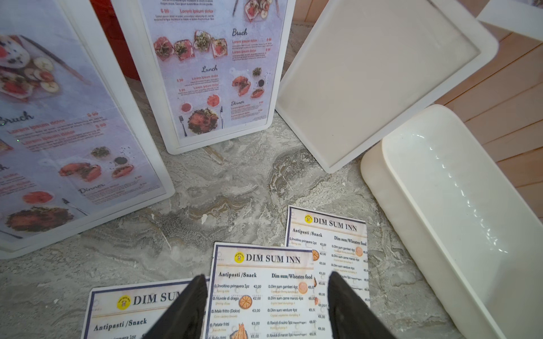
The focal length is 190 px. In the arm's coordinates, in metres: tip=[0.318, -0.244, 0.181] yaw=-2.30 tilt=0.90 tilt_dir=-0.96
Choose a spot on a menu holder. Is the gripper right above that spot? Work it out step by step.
Menu holder: at (208, 50)
Spot straight below the gripper: (232, 267)
Error right in the picture ≈ -0.049 m
Error up in the picture ≈ 0.191 m
Picture right, in the arm's axes = (cos(yaw), sin(yaw)) = (cos(-2.30), sin(-2.30)) = (-0.666, -0.746)
Picture up, in the arm's axes = (-sin(yaw), cos(yaw)) = (0.746, -0.666)
Move = error right · picture right + error up · picture up = -0.049 · (-0.666, -0.746) + 0.191 · (0.746, -0.666) = (0.175, -0.091) m
Target = tip + move = (0.318, -0.244) + (0.175, -0.091) = (0.493, -0.335) m
Length of the move = √(0.175² + (-0.091)²) = 0.197 m
Lined up (within 0.02 m)? 0.197 ≥ 0.02, so no
